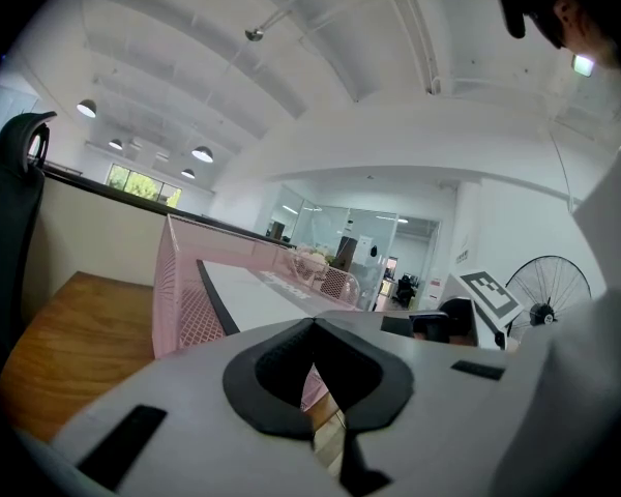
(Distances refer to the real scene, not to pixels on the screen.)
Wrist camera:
direct distance point [330, 155]–point [311, 202]:
2.33m
point [308, 205] z distance from camera:
4.36m
closer to viewer point [262, 111] vs point [330, 155]:
point [330, 155]
sensor-to-point [324, 155] distance:
2.06m
point [336, 130] depth beyond point [432, 150]:
0.82m
camera-to-point [311, 202] distance:
4.30m
